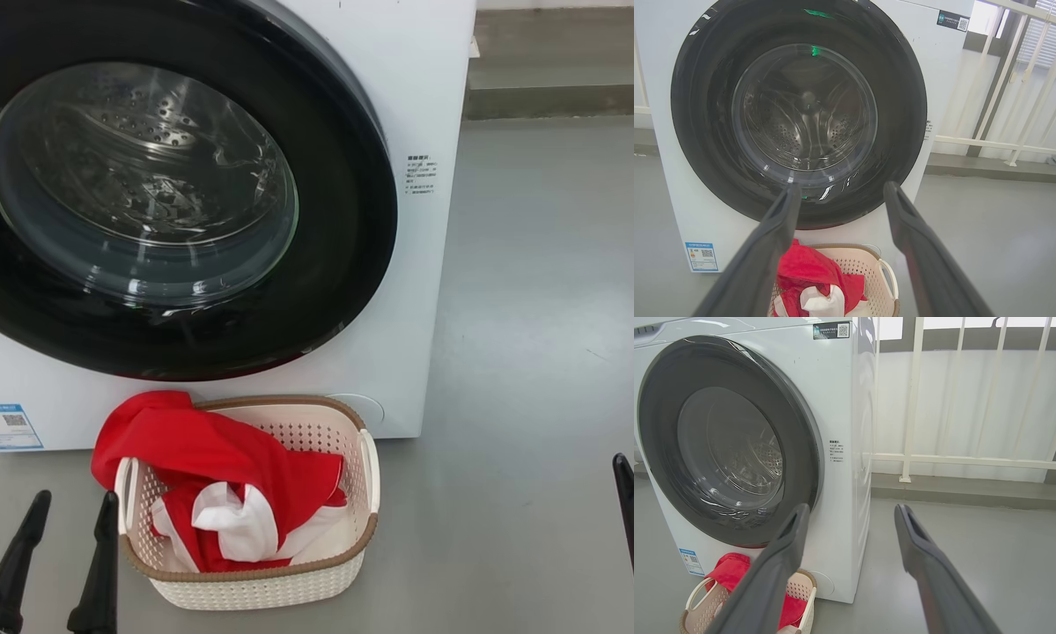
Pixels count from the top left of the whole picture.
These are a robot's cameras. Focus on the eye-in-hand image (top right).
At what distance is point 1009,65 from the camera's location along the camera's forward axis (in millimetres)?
1415

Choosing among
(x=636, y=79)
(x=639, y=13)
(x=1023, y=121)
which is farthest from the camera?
(x=1023, y=121)

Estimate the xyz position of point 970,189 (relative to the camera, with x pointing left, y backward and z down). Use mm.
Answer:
(-806, -1349, 201)

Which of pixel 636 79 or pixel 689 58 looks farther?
pixel 636 79

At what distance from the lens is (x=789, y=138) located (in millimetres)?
507

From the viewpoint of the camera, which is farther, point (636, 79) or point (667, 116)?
point (636, 79)

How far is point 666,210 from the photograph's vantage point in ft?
2.705

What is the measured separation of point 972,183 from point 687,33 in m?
1.609

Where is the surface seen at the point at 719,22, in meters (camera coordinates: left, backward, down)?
(0.201, -0.341, -0.219)

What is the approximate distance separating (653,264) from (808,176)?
567 mm

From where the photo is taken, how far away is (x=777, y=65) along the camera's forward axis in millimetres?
422

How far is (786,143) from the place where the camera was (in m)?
0.510

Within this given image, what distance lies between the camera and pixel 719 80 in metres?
0.386

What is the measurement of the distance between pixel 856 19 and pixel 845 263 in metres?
0.587

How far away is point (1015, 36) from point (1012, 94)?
373 mm

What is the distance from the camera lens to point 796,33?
1.231 ft

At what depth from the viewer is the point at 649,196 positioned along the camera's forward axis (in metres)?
0.892
